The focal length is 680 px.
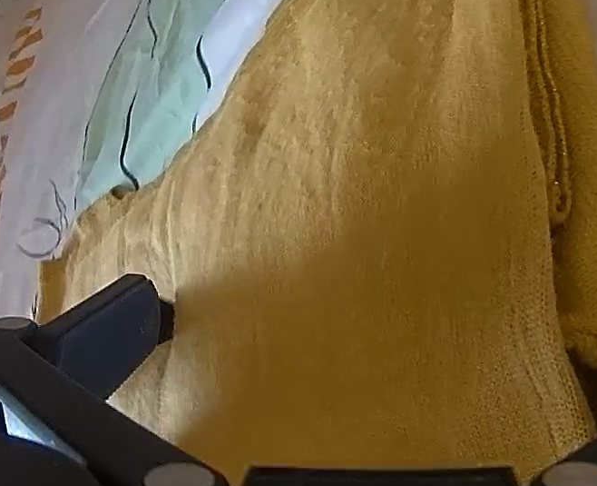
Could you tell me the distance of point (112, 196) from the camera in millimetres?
409

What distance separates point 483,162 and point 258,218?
0.10 meters

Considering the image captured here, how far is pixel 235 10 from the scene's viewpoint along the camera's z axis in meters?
0.30

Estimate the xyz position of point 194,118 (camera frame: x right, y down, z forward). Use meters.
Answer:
(-0.051, -0.059, 0.324)

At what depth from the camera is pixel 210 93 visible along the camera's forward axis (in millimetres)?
310

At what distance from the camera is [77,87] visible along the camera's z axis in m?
0.58

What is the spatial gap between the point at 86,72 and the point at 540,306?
52.9 cm

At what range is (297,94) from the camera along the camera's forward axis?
224 mm

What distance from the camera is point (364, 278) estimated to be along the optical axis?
170 mm

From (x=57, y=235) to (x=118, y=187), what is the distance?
136 millimetres

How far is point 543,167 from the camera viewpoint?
0.13 metres

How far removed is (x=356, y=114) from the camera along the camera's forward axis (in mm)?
191

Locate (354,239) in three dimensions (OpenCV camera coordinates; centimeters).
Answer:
(1.4, -0.1, 17.7)

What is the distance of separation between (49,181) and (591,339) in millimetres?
537

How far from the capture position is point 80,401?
0.08m

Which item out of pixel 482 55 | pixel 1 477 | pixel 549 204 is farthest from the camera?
pixel 482 55

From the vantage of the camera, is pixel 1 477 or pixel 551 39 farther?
pixel 551 39

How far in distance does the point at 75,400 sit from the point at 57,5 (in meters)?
0.81

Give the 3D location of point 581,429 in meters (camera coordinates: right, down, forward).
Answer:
(0.049, 0.035, 0.110)

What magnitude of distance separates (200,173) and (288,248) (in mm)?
81

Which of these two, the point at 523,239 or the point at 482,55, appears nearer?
the point at 523,239

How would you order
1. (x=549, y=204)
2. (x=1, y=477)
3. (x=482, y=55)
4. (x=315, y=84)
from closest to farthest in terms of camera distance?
(x=1, y=477)
(x=549, y=204)
(x=482, y=55)
(x=315, y=84)
